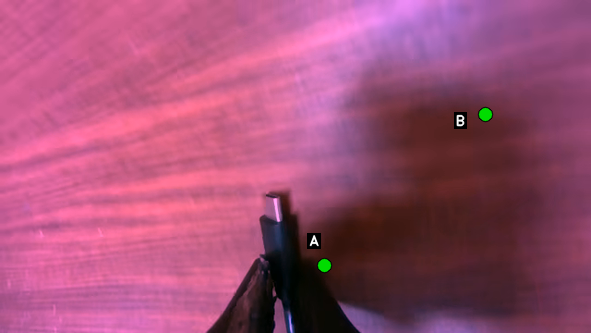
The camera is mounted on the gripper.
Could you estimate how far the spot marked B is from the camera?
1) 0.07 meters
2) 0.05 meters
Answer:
1
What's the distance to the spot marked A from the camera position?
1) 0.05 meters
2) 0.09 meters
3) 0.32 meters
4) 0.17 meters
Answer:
2
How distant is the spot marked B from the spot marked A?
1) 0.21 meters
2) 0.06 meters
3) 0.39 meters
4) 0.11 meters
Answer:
2
